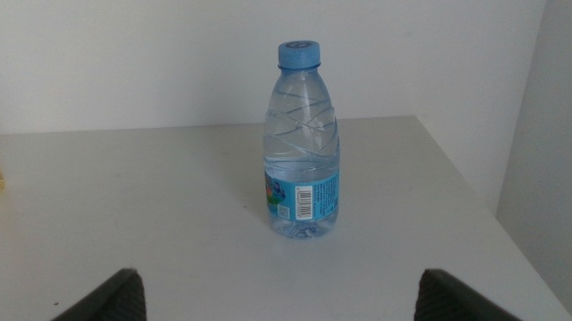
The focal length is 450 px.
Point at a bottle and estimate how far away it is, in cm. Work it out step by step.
Position in the image: (300, 122)
Edge pixels: (301, 41), (301, 238)
Span in the image = 238 − 41 = 197 px
Real span ≈ 16.7 cm
Distance = focal length × real span / span in the image = 450 × 16.7 / 197 = 38.1 cm
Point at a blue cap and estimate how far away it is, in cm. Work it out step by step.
Position in the image: (298, 53)
Edge pixels: (279, 55), (319, 55)
Span in the image = 319 − 279 = 40 px
Real span ≈ 3.0 cm
Distance = focal length × real span / span in the image = 450 × 3.0 / 40 = 33.8 cm
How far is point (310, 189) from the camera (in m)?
0.368
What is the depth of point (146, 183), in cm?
51.4
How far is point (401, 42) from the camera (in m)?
0.579
